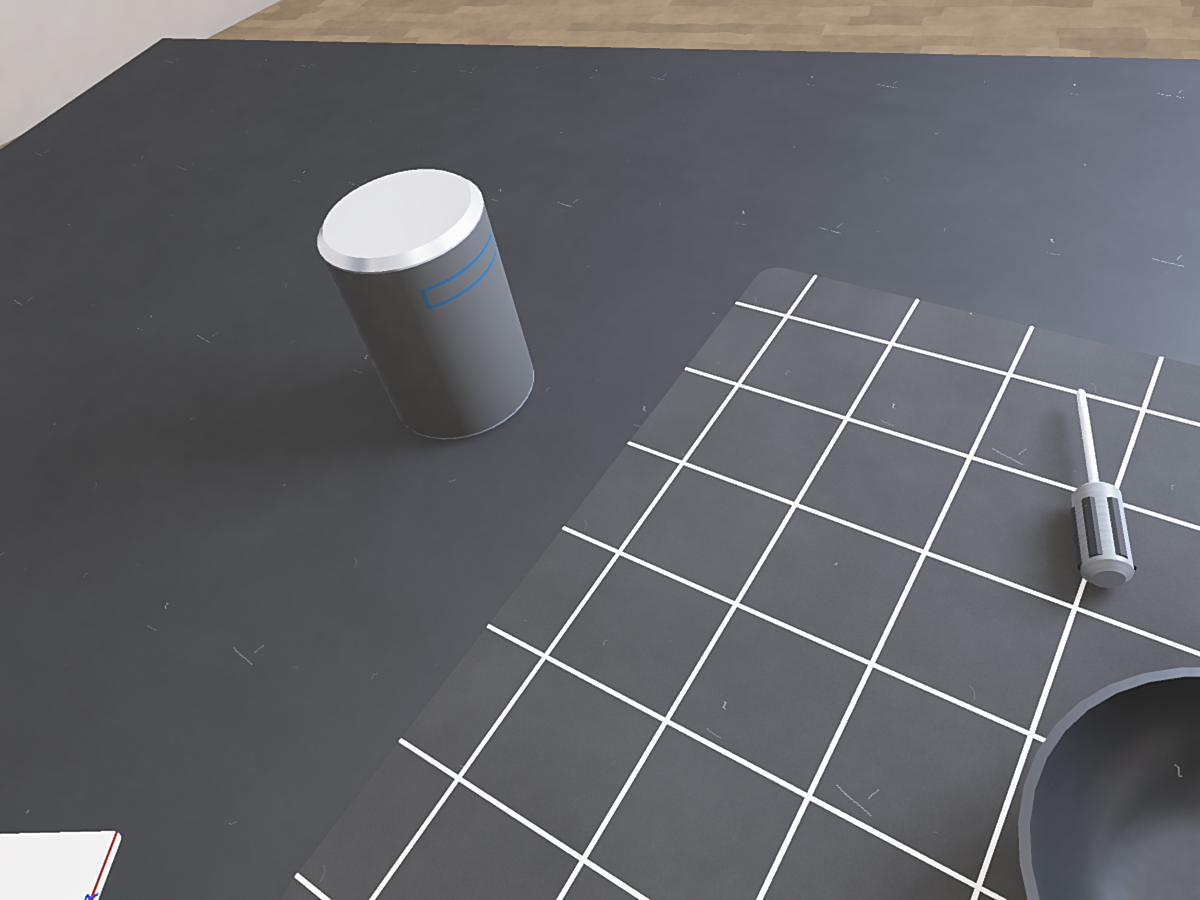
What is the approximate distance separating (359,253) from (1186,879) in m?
0.356

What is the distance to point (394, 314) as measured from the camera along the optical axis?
1.214ft

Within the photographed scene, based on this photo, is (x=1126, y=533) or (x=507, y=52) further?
(x=507, y=52)

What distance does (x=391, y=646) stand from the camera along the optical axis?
359 millimetres

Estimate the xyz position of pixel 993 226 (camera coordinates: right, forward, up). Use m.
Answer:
(0.215, 0.476, 0.122)

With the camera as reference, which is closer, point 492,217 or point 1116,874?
point 1116,874

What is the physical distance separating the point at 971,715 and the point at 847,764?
0.154 feet

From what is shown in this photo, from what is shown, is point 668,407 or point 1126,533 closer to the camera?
point 1126,533

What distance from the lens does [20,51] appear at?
2366 millimetres

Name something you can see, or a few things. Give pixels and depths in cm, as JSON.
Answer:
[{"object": "screwdriver", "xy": [1100, 522], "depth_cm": 32.4}]

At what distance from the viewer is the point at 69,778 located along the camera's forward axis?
0.343 meters

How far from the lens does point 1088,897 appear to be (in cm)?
25.4

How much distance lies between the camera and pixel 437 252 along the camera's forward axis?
35.5cm

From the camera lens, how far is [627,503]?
38.8 cm

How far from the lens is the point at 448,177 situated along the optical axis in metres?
0.387

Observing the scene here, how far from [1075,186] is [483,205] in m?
0.338

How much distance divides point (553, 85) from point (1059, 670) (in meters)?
0.552

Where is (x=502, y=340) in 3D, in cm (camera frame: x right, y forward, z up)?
(-4.5, 40.5, 5.1)
